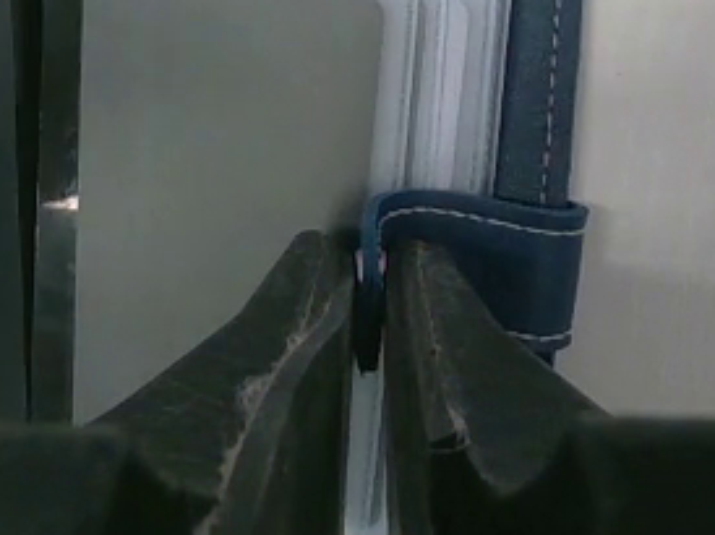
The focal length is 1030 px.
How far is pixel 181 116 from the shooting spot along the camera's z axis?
0.163 meters

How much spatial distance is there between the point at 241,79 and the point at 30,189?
0.043 m

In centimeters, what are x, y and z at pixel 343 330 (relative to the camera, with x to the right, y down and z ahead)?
(-0.2, 0.8, 13.0)

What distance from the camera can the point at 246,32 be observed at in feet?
0.517

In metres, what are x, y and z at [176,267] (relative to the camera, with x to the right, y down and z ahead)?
(-0.030, 0.000, 0.172)

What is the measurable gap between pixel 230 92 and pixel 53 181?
0.035m

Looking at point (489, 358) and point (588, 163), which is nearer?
point (489, 358)

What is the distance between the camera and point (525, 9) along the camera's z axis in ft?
0.496

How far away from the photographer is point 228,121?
16.2 cm

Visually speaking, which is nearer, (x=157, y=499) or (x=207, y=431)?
(x=157, y=499)

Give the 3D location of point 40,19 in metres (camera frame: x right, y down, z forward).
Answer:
(-0.052, -0.040, 0.165)

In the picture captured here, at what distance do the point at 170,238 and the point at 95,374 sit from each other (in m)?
0.030

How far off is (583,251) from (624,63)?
0.030 metres

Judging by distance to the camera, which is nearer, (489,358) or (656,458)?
(656,458)

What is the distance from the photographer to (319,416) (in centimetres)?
11.0

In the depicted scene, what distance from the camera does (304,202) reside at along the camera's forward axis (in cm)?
16.4

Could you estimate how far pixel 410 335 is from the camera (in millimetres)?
108

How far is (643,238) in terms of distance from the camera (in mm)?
157

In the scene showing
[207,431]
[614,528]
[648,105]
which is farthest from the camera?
[648,105]

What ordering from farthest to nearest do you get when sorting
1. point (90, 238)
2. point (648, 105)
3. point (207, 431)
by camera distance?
point (90, 238) → point (648, 105) → point (207, 431)

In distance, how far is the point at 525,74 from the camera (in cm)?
15.4

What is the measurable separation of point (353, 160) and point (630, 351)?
0.173 feet
